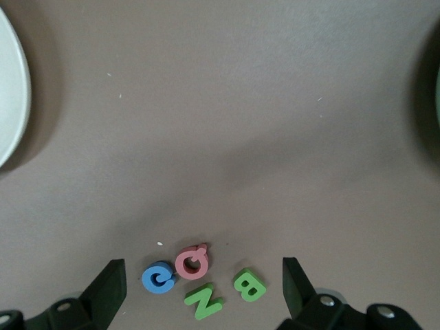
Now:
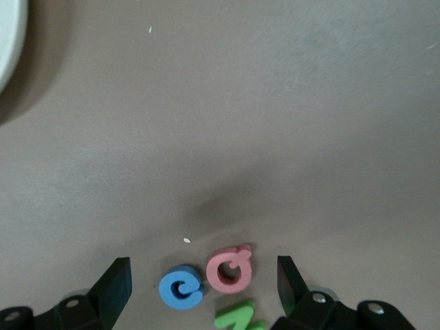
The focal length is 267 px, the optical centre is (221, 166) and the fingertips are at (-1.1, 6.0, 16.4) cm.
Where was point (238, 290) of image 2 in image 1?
[199, 277]
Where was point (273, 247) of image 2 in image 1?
[223, 244]
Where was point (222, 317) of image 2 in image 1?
[190, 297]
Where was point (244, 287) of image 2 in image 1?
[203, 274]
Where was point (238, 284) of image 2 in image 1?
[198, 272]
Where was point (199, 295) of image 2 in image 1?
[172, 282]
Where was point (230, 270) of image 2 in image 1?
[193, 263]
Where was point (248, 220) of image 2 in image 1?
[204, 225]
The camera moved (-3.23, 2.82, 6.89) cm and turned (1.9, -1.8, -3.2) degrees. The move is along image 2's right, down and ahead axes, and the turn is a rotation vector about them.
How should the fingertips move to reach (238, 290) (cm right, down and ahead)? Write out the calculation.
In image 1: (199, 277)
Lens distortion: small
Corrected for the turn = (199, 277) rotated by (-1.9, 1.8, 3.2) degrees = (201, 286)
Shift in x = 201 − 238 = -37 px
Pixels from centre = 201 − 221 = -20 px
Depth = (focal length × move right − pixels from centre × move ahead) ÷ shift = (267 × (-3.23) − (-20) × 6.89) ÷ (-37) = (-862.41 − (-137.8)) ÷ (-37) = -724.61 ÷ (-37) = 19.6 cm
Right of the camera = (x − centre x) × depth ÷ focal length = (238 − 221) × 19.6 ÷ 267 = 1.2 cm
Down from the camera = (y − centre y) × depth ÷ focal length = (290 − 166) × 19.6 ÷ 267 = 9.1 cm
From the fingertips = (right, down, depth) − fingertips = (1.2, 9.1, 19.6) − (-1.1, 6.0, 16.4) = (2.3, 3.1, 3.2) cm
Would the fingertips close on that exact spot? no
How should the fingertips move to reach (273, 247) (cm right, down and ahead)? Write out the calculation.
In image 1: (223, 244)
Lens distortion: small
Corrected for the turn = (223, 244) rotated by (-1.9, 1.8, 3.2) degrees = (227, 254)
Shift in x = 227 − 273 = -46 px
Pixels from centre = 227 − 221 = 6 px
Depth = (focal length × move right − pixels from centre × move ahead) ÷ shift = (267 × (-3.23) − 6 × 6.89) ÷ (-46) = (-862.41 − 41.34) ÷ (-46) = -903.75 ÷ (-46) = 19.6 cm
Right of the camera = (x − centre x) × depth ÷ focal length = (273 − 221) × 19.6 ÷ 267 = 3.8 cm
Down from the camera = (y − centre y) × depth ÷ focal length = (247 − 166) × 19.6 ÷ 267 = 5.9 cm
From the fingertips = (right, down, depth) − fingertips = (3.8, 5.9, 19.6) − (-1.1, 6.0, 16.4) = (4.9, -0.1, 3.2) cm
Would the fingertips close on that exact spot? no
